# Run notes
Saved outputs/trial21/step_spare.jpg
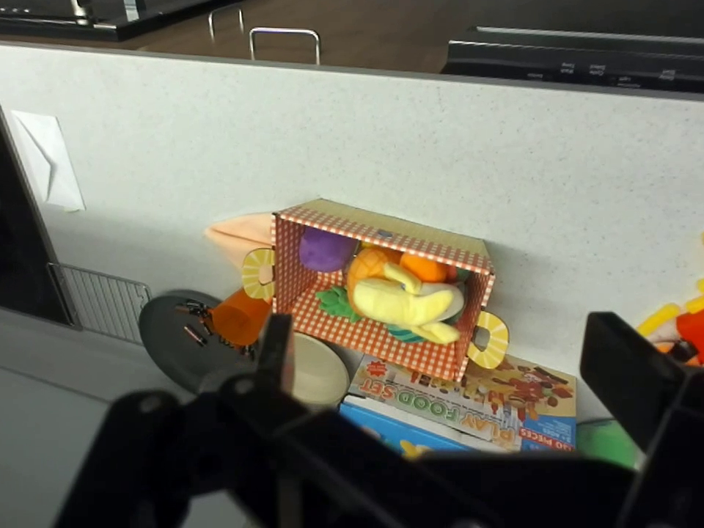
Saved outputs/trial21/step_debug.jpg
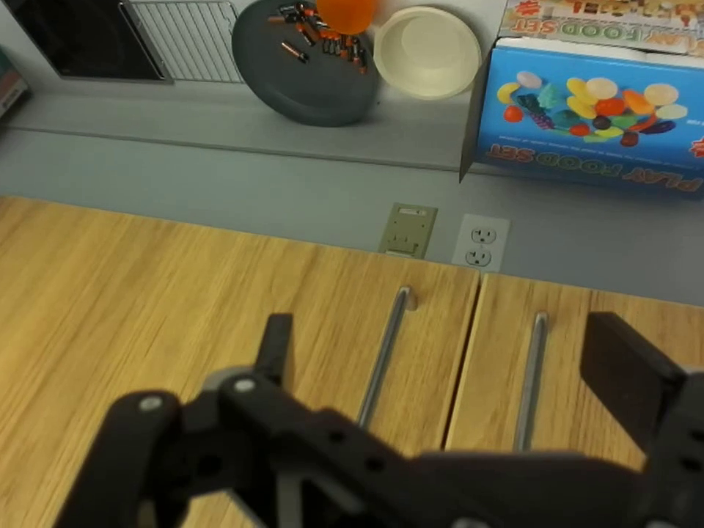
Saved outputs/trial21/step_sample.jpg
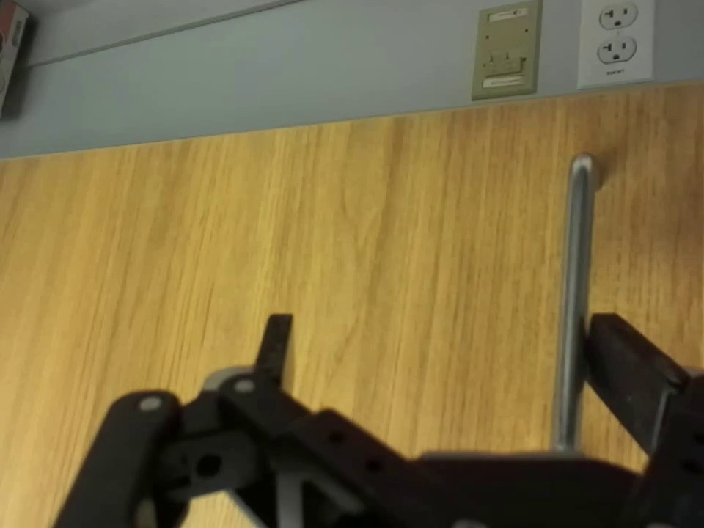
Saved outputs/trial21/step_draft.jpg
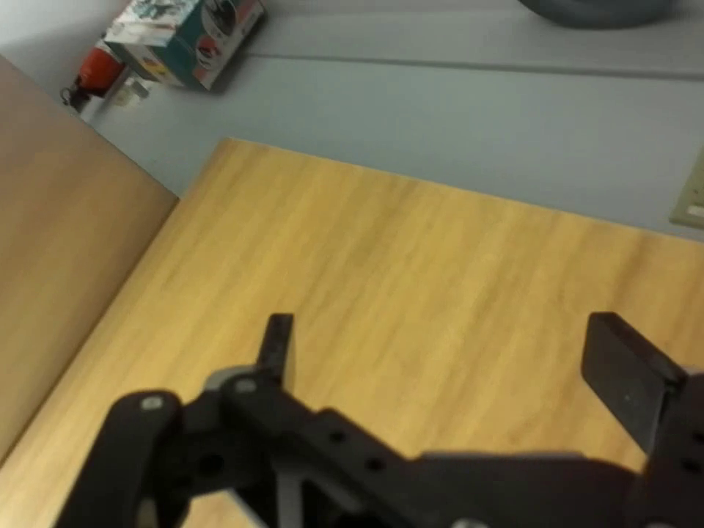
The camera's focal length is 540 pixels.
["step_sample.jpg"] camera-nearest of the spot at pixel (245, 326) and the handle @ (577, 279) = handle @ (577, 279)
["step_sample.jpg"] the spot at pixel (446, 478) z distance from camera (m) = 0.087
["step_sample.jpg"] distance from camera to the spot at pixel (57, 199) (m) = 0.342
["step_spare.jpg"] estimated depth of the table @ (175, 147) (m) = 0.773
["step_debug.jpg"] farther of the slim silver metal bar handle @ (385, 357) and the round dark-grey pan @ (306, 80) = round dark-grey pan
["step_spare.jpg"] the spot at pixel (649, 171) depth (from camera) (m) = 0.579
